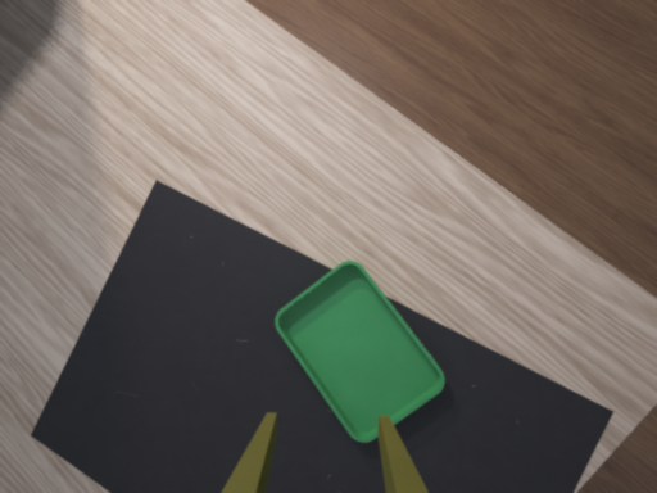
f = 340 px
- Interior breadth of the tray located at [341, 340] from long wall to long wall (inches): 4.5
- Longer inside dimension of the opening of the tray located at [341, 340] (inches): 6.5
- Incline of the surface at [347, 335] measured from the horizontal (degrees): 0
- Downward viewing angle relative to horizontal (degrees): 81
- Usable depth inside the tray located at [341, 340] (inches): 0.6
